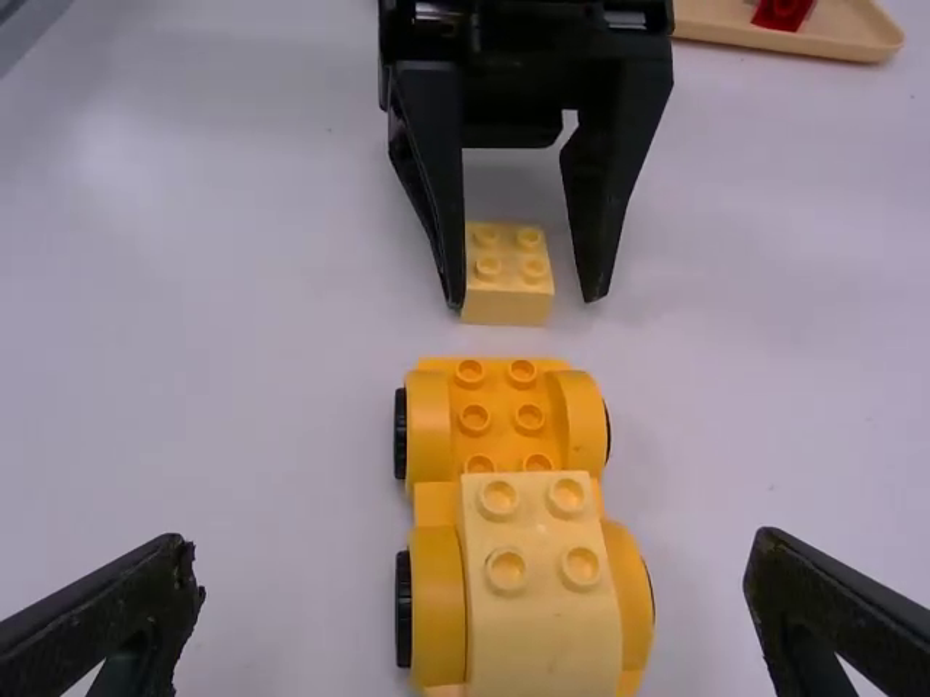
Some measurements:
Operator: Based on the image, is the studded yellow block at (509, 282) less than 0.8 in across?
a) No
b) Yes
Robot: a
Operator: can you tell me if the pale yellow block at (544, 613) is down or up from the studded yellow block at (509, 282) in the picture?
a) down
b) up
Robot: a
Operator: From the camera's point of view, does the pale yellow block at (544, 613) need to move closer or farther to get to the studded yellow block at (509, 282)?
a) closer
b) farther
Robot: b
